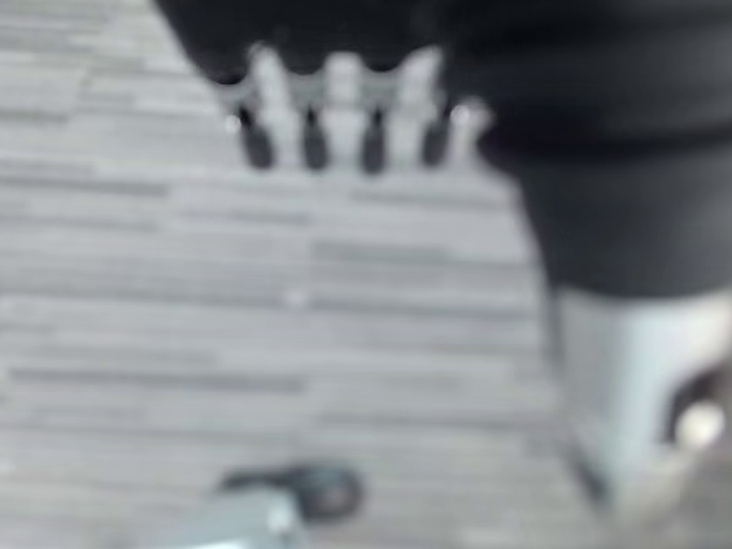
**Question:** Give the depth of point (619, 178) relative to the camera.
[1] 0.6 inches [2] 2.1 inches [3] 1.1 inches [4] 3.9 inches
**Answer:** [4] 3.9 inches

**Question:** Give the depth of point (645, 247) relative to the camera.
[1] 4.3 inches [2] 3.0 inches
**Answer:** [1] 4.3 inches

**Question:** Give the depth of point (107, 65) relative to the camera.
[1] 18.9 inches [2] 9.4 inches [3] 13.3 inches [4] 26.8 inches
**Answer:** [4] 26.8 inches

